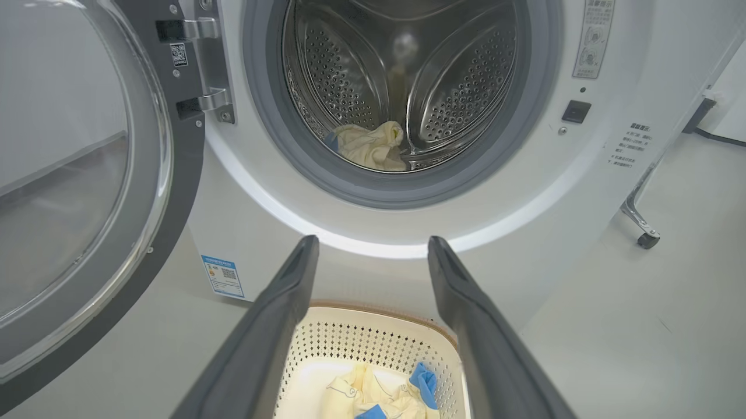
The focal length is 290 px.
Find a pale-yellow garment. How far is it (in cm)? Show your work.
Pixel: (369, 147)
Endpoints: (338, 150), (399, 145)
Apparent size = √((399 − 338)² + (150 − 145)²) = 61 px
Real size ≈ 8.6 cm
Distance from the camera = focal length × real size ÷ apparent size = 290 × 8.6 ÷ 61 = 40.9 cm
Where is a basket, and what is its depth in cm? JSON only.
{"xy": [342, 336], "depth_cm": 47.9}
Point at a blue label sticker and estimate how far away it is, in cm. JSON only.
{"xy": [221, 268], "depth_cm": 51.1}
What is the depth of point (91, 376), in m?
0.440
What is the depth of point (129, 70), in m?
0.229
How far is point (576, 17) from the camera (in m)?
0.246
